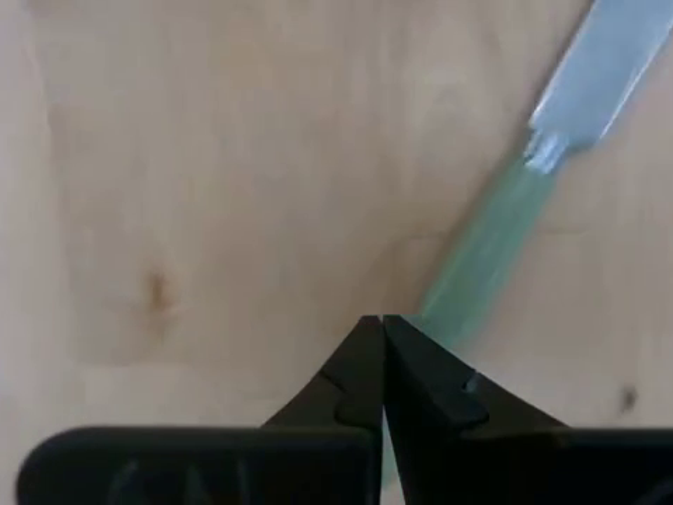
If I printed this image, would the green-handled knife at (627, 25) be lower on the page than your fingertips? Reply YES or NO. NO.
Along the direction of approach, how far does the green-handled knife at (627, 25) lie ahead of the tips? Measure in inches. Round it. Roughly 1 in.
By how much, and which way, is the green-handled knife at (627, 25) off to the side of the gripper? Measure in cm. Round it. 6 cm right.
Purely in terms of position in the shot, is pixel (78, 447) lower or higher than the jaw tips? Lower.
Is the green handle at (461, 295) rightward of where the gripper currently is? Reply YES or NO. YES.
